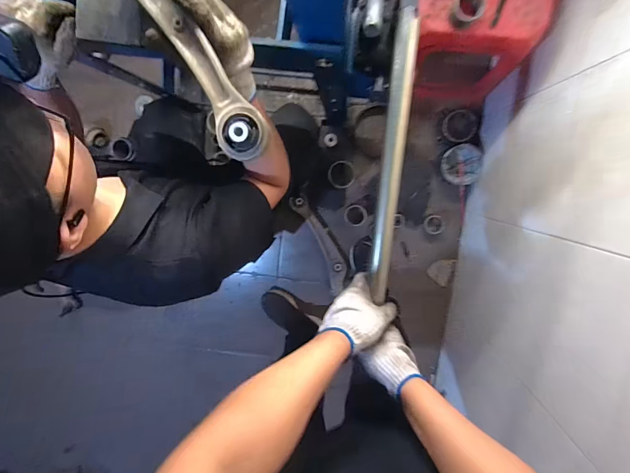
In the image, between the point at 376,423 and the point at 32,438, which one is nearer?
the point at 376,423

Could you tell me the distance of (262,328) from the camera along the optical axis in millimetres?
1247

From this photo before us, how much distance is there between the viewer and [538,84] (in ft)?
2.436

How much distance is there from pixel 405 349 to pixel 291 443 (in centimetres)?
23.0

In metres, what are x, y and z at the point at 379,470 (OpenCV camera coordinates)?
(0.079, 0.286, 0.420)

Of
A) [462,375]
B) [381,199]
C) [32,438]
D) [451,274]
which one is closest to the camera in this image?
[381,199]

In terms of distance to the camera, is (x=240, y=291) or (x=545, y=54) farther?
(x=240, y=291)

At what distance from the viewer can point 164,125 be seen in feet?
3.147

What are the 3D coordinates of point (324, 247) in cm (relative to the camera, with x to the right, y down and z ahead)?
(3.3, 3.6, 115.6)

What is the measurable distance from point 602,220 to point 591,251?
5.3 cm

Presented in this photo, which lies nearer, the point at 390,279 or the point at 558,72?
the point at 558,72

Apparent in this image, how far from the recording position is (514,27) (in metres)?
0.643

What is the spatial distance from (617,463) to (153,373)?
1.559 m

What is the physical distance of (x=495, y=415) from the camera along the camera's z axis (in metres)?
0.778

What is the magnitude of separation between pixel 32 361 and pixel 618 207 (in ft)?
6.046

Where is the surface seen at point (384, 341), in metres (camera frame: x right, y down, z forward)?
(0.105, 0.158, 0.510)

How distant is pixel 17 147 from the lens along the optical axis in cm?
29.7

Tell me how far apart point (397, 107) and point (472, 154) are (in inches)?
25.71

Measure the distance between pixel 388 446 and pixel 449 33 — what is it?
29.66 inches

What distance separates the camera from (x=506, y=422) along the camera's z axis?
733 millimetres

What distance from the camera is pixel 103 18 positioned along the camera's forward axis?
1.555ft

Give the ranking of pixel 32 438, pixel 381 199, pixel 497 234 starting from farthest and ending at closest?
pixel 32 438 → pixel 497 234 → pixel 381 199

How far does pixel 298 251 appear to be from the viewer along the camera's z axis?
1.183 metres
